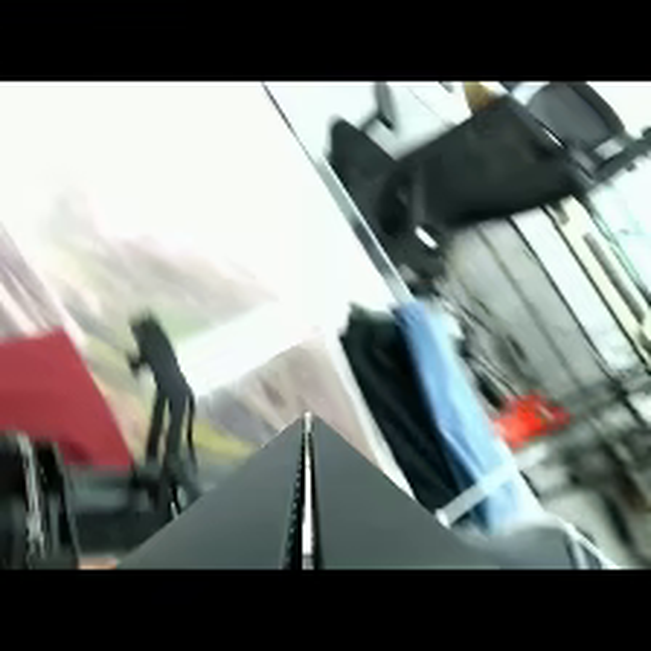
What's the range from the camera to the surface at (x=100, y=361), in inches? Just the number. 28.5
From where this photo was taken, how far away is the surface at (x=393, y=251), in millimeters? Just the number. 2053
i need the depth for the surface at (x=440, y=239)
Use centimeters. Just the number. 206.6
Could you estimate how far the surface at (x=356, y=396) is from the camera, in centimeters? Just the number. 102.0
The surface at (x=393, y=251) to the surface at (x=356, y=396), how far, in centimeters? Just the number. 110.4
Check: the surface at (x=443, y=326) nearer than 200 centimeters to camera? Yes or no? Yes.
